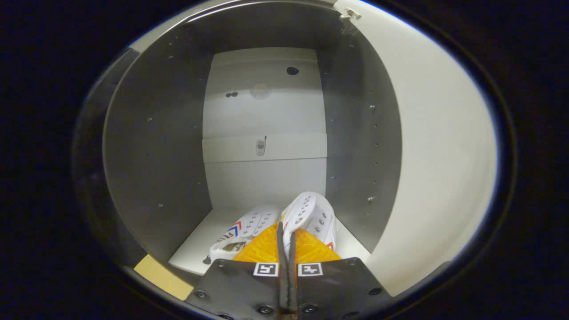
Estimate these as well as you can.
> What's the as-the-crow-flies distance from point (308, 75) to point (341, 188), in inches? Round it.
14 in
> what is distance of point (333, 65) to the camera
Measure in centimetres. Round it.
25 cm
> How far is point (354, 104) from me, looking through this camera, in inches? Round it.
8 in
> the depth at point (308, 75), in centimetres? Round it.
34 cm
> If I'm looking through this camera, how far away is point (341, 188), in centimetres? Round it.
29 cm
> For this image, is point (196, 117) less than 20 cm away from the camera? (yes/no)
no
